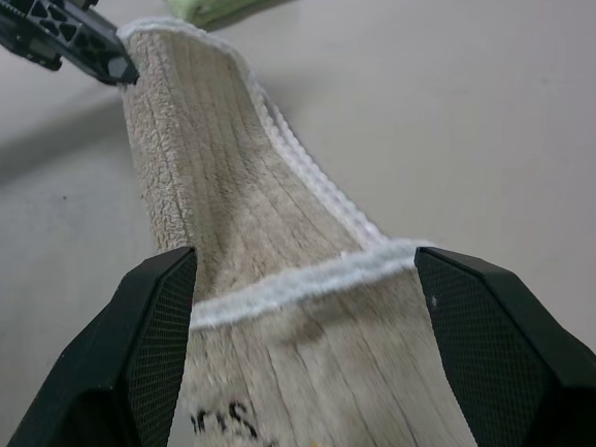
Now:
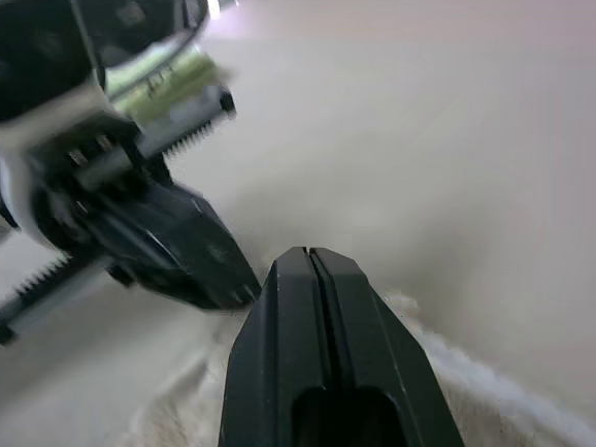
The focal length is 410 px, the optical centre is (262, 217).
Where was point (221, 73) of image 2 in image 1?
out of view
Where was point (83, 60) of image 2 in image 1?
moved
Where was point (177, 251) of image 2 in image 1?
moved
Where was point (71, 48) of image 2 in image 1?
out of view
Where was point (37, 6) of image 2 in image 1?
out of view
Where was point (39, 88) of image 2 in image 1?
out of view
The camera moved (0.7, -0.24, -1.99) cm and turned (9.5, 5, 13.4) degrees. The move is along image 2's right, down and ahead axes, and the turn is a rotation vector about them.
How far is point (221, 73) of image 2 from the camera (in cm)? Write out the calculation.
Same point in image 1: out of view, so can't triangulate
Depth by eye ≈ 53.2 cm
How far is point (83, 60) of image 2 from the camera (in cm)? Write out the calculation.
Same point in image 1: it moved, so can't triangulate
Depth by eye ≈ 13.7 cm
